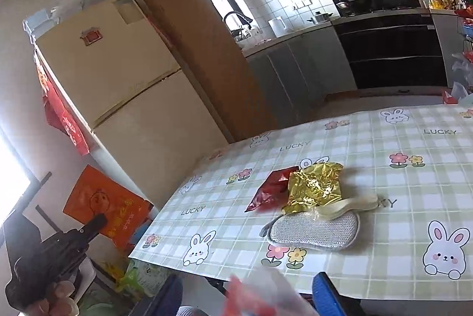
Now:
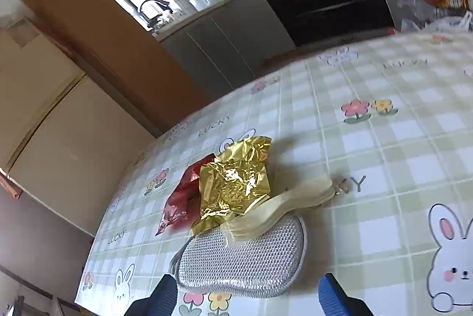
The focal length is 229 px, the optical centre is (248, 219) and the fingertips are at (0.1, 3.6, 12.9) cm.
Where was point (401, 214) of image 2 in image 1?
[413, 222]
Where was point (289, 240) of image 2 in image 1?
[349, 224]
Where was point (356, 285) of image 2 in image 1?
[384, 254]
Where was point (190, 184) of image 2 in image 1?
[280, 182]
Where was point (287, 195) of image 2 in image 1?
[351, 200]
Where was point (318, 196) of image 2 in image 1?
[369, 205]
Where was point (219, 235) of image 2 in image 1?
[304, 216]
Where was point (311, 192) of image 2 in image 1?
[365, 201]
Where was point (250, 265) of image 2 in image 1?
[324, 234]
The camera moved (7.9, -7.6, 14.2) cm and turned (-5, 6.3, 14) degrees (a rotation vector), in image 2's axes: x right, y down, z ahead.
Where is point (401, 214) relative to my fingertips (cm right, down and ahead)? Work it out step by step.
Match in image 1: (413, 222)
Lens distortion: too large to triangulate
Depth ~ 17.3 cm
Right of the camera ~ 13.8 cm
Down from the camera ~ -0.4 cm
Offset = (right, down, depth) - fingertips = (13.8, -0.4, 17.3) - (0.1, 3.6, 12.9) = (13.7, -4.0, 4.4) cm
Would closing now pinch that exact spot? no
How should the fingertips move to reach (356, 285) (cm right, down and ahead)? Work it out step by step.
Match in image 1: (384, 254)
Lens distortion: too large to triangulate
Depth ~ 16.8 cm
Right of the camera ~ 9.0 cm
Down from the camera ~ 5.5 cm
Offset = (right, down, depth) - fingertips = (9.0, 5.5, 16.8) - (0.1, 3.6, 12.9) = (8.9, 1.9, 3.9) cm
Would closing now pinch that exact spot? no
